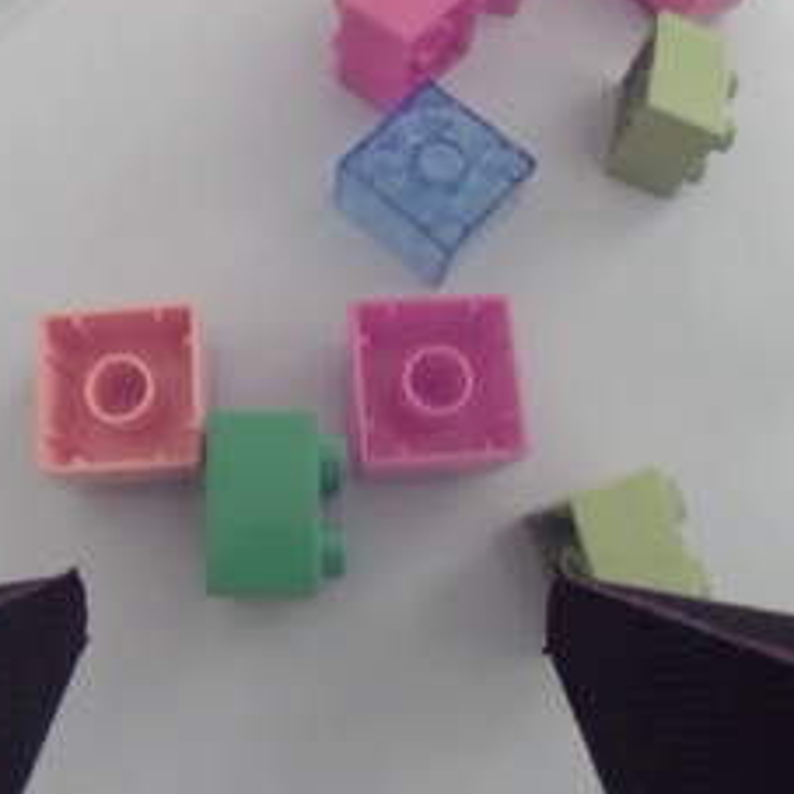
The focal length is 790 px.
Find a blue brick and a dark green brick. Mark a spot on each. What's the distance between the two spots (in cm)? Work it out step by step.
Blue brick: pixel (431, 180), depth ≈ 16.0 cm
Dark green brick: pixel (271, 505), depth ≈ 13.1 cm
Difference across the image ≈ 7.0 cm
Depth difference = 16.0 - 13.1 = 2.9 cm
Distance = √(difference across the image² + depth difference²) = √(7.0² + 2.9²) = 7.6 cm
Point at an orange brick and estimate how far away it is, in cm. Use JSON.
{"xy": [117, 390], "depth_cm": 15.1}
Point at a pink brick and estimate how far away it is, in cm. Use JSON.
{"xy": [438, 383], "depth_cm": 15.1}
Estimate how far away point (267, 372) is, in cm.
16.9
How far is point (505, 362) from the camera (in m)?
0.146
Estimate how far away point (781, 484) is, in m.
0.163
